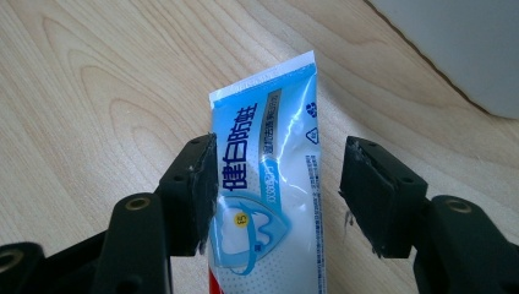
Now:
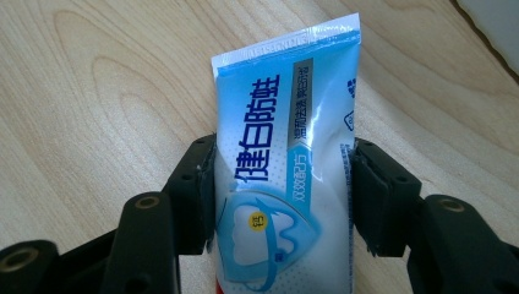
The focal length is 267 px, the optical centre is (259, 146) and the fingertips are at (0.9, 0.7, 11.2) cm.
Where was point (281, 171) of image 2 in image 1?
[255, 180]
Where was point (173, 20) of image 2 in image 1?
[173, 66]
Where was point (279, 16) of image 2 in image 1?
[258, 57]
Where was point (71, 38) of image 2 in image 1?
[94, 86]
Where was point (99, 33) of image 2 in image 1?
[115, 81]
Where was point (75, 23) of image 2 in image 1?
[97, 75]
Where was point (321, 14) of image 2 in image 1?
[292, 52]
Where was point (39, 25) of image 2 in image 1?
[69, 78]
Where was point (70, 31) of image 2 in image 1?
[93, 81]
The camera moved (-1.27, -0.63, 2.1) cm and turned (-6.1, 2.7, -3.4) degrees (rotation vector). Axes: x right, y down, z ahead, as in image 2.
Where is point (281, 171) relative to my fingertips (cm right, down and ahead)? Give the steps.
In image 1: (255, 180)
Lens distortion: small
With the camera's turn undone = (255, 180) rotated by (6.1, -2.7, 3.4) degrees = (241, 151)
Parallax in x = 241 - 281 = -40 px
Pixels from centre = 241 - 259 = -18 px
Depth = (focal length * move right - pixels from centre * move ahead) / parallax = (267 * (-1.27) - (-18) * 2.1) / (-40) = (-339.09 - (-37.8)) / (-40) = -301.29 / (-40) = 7.5 cm
Right of the camera = (x - centre x) * depth / focal length = (281 - 259) * 7.5 / 267 = 0.6 cm
Down from the camera = (y - centre y) * depth / focal length = (171 - 146) * 7.5 / 267 = 0.7 cm
Offset = (right, down, depth) - fingertips = (0.6, 0.7, 7.5) - (0.9, 0.7, 11.2) = (-0.3, 0.0, -3.7) cm
Between the fingers? maybe
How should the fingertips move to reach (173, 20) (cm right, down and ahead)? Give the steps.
In image 1: (173, 66)
Lens distortion: small
With the camera's turn undone = (173, 66) rotated by (6.1, -2.7, 3.4) degrees = (161, 27)
Parallax in x = 161 - 173 = -12 px
Pixels from centre = 161 - 259 = -98 px
Depth = (focal length * move right - pixels from centre * move ahead) / parallax = (267 * (-1.27) - (-98) * 2.1) / (-12) = (-339.09 - (-205.8)) / (-12) = -133.29 / (-12) = 11.1 cm
Right of the camera = (x - centre x) * depth / focal length = (173 - 259) * 11.1 / 267 = -3.6 cm
Down from the camera = (y - centre y) * depth / focal length = (20 - 146) * 11.1 / 267 = -5.2 cm
Offset = (right, down, depth) - fingertips = (-3.6, -5.2, 11.1) - (0.9, 0.7, 11.2) = (-4.5, -5.9, -0.1) cm
Between the fingers? no
